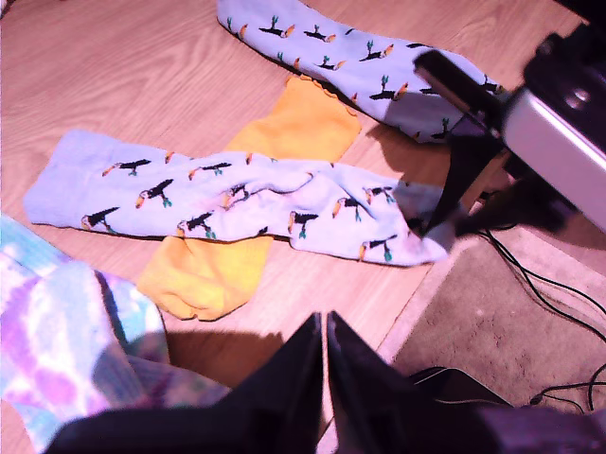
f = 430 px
[request] Please report the distance between the lens and the point at (404, 130).
A. 1.518 m
B. 0.734 m
C. 0.355 m
[reply] C. 0.355 m
[request] How far do you reckon the point at (16, 424) is from the point at (44, 212)?
A. 1.103 m
B. 0.268 m
C. 0.132 m
D. 0.543 m
[reply] C. 0.132 m
[request] What's the camera's distance to the point at (407, 168)?
A. 1.636 m
B. 3.565 m
C. 0.750 m
D. 0.344 m
[reply] D. 0.344 m
[request] Of the two, the point at (22, 331) and the point at (30, 128), which is closest to the camera?
A. the point at (22, 331)
B. the point at (30, 128)
[reply] A. the point at (22, 331)
[request] The point at (546, 129) is how far from the camera?
A. 0.235 m
B. 0.152 m
[reply] B. 0.152 m
[request] Measure the point at (407, 168) to the point at (404, 130), straight line.
A. 0.021 m
B. 0.035 m
[reply] B. 0.035 m
[request] Give the 3D distance separating the point at (30, 128) and the point at (546, 129).
A. 0.344 m
B. 0.207 m
C. 0.957 m
D. 0.574 m
[reply] A. 0.344 m
